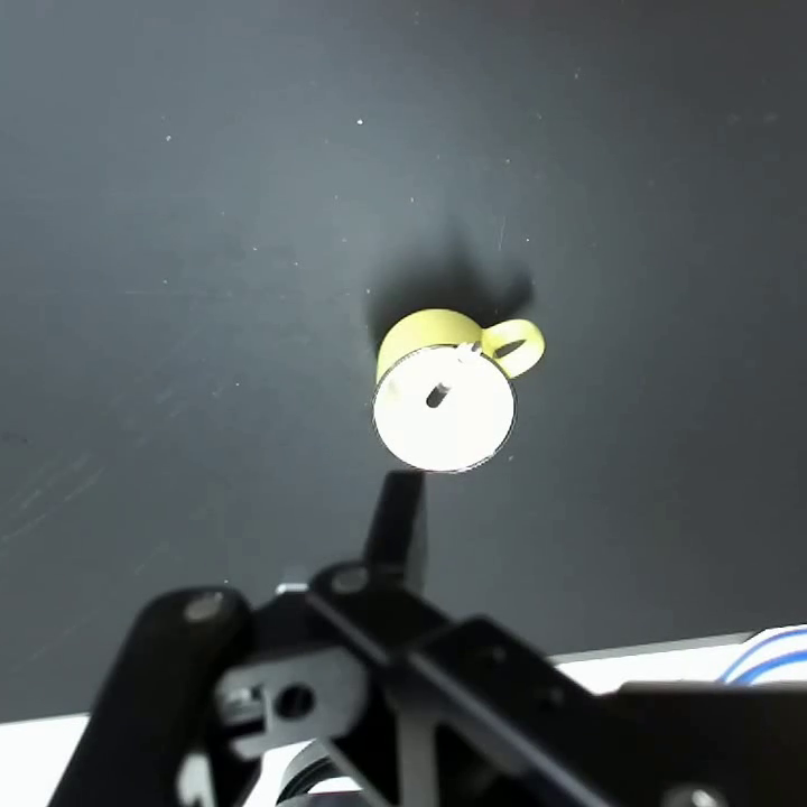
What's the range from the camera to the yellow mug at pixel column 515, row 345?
60.2 cm.

